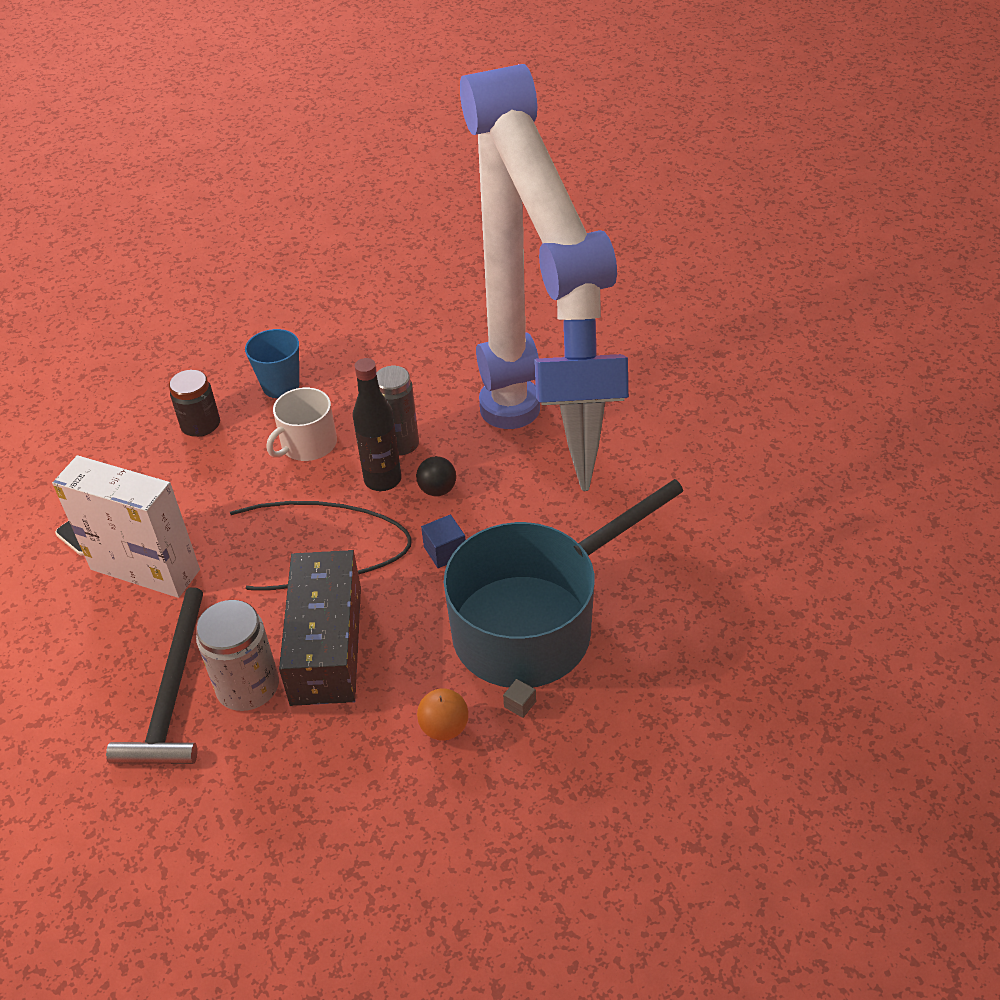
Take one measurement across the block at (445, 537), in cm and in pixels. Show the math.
True size ≈ 5.9 cm
Edge pixels: (426, 550), (460, 528)
Size in the image = √((460 − 426)² + (550 − 528)²) = 40 px
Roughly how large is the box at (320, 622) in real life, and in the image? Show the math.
True size ≈ 21.2 cm
Edge pixels: (316, 703), (324, 552)
Size in the image = √((324 − 316)² + (703 − 552)²) = 151 px
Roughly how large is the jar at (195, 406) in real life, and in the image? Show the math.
True size ≈ 10.8 cm
Edge pixels: (184, 371), (204, 435)
Size in the image = √((204 − 184)² + (435 − 371)²) = 67 px
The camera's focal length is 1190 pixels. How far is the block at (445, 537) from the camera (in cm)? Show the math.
Depth = focal length × true size / size in the image = 1190 × 5.9 / 40 = 175.5 cm
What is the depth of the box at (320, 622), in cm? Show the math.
Depth = focal length × true size / size in the image = 1190 × 21.2 / 151 = 167.1 cm
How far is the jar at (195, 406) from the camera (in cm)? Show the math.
Depth = focal length × true size / size in the image = 1190 × 10.8 / 67 = 191.8 cm
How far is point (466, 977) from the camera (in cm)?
133.3
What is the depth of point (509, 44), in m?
2.879
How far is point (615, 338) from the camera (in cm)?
209.6
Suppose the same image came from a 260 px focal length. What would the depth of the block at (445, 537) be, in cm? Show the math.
Depth = focal length × true size / size in the image = 260 × 5.9 / 40 = 38.4 cm
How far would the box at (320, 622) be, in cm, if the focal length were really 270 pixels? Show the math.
Depth = focal length × true size / size in the image = 270 × 21.2 / 151 = 37.9 cm
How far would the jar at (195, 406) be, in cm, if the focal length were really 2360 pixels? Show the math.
Depth = focal length × true size / size in the image = 2360 × 10.8 / 67 = 380.4 cm
